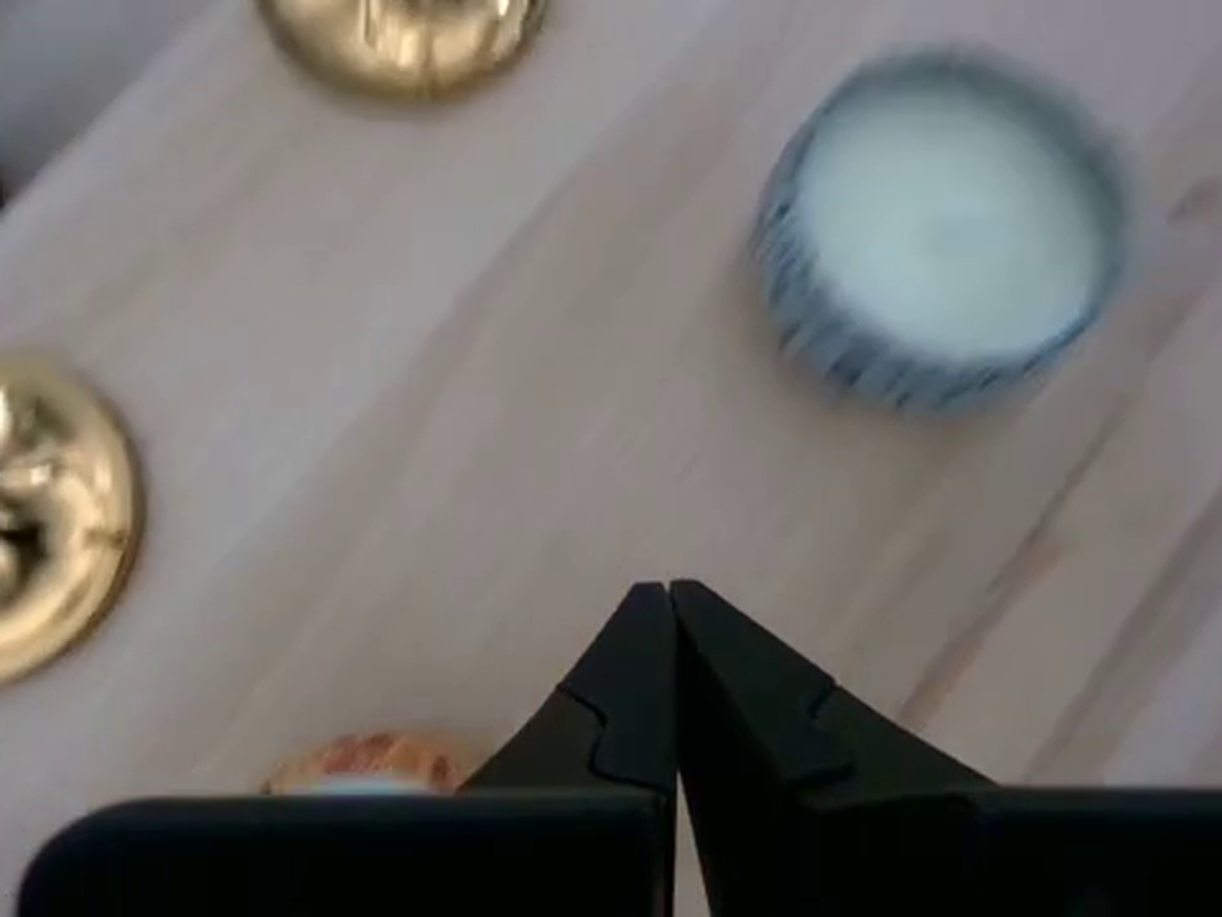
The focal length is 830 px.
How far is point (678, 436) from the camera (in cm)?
16.8
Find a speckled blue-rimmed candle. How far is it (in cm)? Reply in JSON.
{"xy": [945, 215], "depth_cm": 14.8}
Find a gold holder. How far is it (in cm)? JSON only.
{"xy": [398, 49], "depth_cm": 17.4}
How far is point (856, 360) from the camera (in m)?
0.145
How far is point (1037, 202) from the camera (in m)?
0.147
